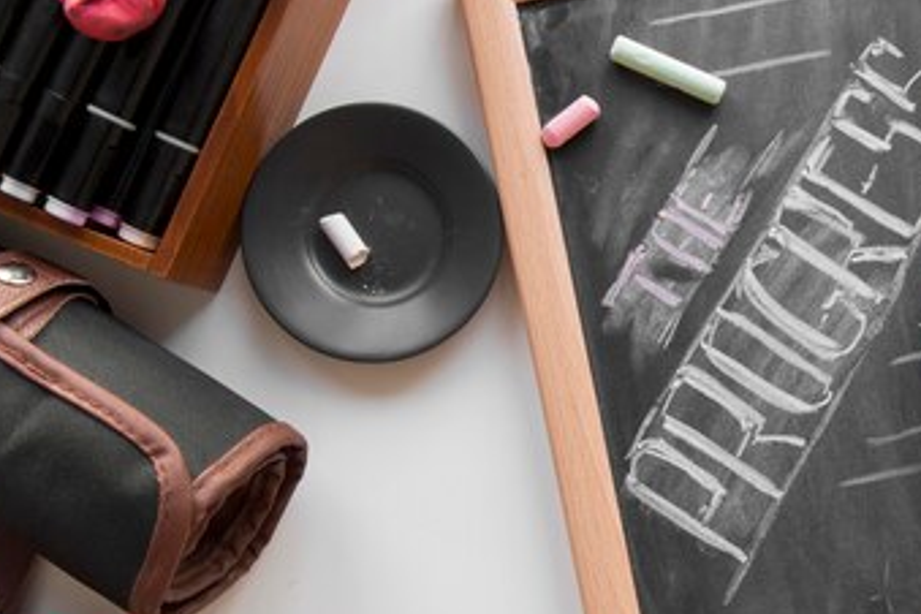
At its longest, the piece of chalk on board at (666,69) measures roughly 1.8 inches.
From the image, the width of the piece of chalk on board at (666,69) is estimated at 0.4 inches.
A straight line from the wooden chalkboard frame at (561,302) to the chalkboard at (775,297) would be 3.2 inches long.
